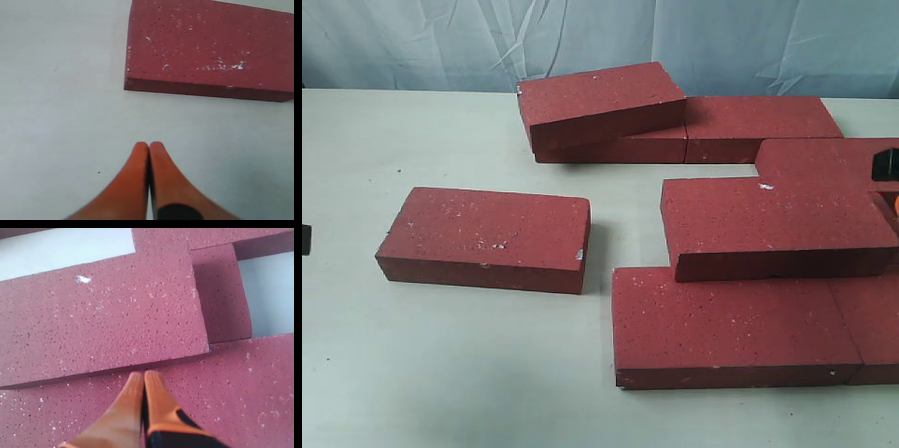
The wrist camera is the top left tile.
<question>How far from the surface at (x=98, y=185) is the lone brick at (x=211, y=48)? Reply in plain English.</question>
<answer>Straight-line distance, the lone brick at (x=211, y=48) to the surface at (x=98, y=185): 215 mm.</answer>
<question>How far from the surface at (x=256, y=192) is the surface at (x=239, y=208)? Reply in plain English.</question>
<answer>Straight-line distance, the surface at (x=239, y=208) to the surface at (x=256, y=192): 33 mm.</answer>
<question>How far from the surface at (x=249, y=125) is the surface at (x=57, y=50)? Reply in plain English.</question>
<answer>Straight-line distance, the surface at (x=57, y=50) to the surface at (x=249, y=125): 280 mm.</answer>
